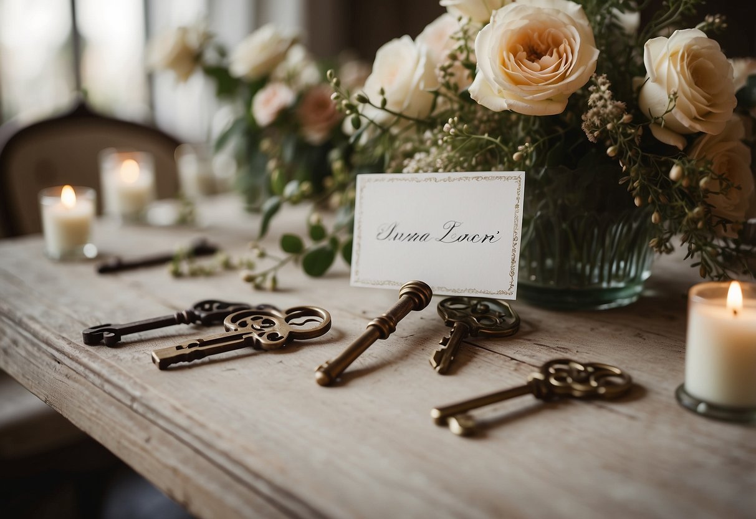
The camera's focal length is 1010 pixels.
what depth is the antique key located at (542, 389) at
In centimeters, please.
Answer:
47.3 cm
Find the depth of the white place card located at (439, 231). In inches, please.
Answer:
22.2 in
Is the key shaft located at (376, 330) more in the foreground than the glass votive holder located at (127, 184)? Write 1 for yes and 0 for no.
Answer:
1
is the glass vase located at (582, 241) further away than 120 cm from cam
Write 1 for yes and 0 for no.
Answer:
0
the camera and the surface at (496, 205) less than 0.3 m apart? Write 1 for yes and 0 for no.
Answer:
0
